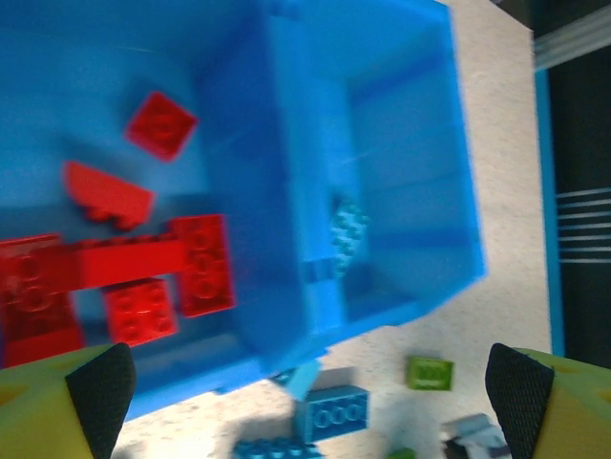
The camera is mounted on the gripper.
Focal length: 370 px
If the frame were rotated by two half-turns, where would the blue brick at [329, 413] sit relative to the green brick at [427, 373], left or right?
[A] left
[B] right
A
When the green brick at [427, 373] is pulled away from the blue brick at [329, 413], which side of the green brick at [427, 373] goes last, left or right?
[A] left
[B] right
A
